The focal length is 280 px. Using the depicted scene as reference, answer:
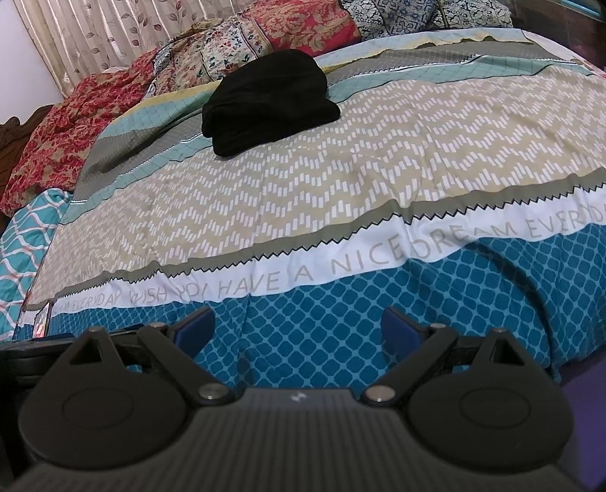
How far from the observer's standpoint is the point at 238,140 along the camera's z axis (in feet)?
1.36

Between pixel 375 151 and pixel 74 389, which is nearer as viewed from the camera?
pixel 74 389

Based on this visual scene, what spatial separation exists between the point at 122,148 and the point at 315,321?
77.1 centimetres

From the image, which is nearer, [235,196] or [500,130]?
[500,130]

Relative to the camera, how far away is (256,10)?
2.217 ft

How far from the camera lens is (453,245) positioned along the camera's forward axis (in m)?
0.19

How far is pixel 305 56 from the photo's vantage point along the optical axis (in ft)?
1.40

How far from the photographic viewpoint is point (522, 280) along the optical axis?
14.2 cm

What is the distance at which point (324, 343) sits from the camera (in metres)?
0.18

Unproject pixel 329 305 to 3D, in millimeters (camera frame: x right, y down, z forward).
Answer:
(24, 45, 198)

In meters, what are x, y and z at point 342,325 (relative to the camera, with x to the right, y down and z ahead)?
(0.032, 0.056, 0.185)

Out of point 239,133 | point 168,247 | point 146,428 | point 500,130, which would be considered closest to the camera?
point 146,428

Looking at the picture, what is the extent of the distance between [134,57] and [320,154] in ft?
4.50

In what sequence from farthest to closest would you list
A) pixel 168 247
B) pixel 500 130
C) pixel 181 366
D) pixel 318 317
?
pixel 168 247
pixel 500 130
pixel 318 317
pixel 181 366

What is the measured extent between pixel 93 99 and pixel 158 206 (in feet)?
2.97

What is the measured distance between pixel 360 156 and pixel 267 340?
7.96 inches

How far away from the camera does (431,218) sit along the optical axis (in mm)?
209

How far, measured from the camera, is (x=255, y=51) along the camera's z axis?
0.57 metres

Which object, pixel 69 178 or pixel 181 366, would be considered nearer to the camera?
pixel 181 366

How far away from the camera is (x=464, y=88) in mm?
322

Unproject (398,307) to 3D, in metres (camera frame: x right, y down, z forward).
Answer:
(0.070, 0.044, 0.182)

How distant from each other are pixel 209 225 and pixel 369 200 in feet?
0.63

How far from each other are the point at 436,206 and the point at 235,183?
0.26 metres
